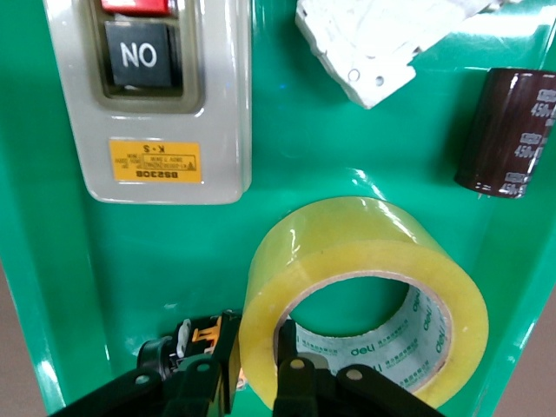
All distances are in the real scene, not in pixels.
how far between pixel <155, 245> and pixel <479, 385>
20.2 cm

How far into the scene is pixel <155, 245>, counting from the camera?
18.4 cm

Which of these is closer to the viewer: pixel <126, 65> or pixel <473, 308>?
Pixel <126, 65>

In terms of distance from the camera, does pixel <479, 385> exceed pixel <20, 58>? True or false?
True

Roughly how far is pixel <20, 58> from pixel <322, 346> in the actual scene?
20.6 cm

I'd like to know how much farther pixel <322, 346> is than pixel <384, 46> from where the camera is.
9.0 cm

